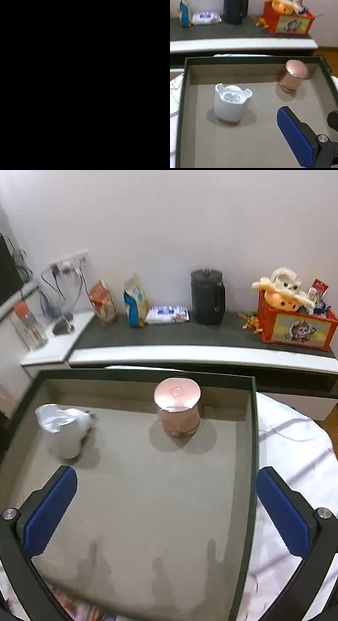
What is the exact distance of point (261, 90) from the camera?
0.938ft

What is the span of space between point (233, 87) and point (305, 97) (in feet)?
0.52

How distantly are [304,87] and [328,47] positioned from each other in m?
1.61

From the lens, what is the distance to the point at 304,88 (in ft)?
1.02

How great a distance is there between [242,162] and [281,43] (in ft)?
2.64

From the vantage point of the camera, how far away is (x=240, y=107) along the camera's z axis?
0.21 meters

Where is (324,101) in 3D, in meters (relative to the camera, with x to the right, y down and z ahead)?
(0.154, 0.041, 0.290)

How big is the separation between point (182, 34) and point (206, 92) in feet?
2.23

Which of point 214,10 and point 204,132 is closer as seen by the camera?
point 204,132

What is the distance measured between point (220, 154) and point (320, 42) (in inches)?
64.38

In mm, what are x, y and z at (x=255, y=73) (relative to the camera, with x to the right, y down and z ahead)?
(4, -19, 286)

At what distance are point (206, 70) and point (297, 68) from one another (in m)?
0.17

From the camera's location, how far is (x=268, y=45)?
2.808 feet

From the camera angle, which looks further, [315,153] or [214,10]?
[214,10]

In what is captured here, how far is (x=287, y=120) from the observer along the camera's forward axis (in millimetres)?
105

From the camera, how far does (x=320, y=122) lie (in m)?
0.27

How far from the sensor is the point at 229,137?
0.732ft

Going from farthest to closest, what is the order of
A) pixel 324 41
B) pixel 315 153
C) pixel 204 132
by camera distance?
pixel 324 41
pixel 204 132
pixel 315 153

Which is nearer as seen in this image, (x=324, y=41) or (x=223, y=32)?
(x=223, y=32)

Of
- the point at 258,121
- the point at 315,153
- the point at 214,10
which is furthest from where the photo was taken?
the point at 214,10

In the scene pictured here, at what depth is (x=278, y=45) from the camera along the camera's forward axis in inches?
34.35

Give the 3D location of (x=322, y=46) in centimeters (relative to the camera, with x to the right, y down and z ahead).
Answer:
(83.6, -40.4, 157.3)

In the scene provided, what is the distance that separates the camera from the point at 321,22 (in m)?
1.26
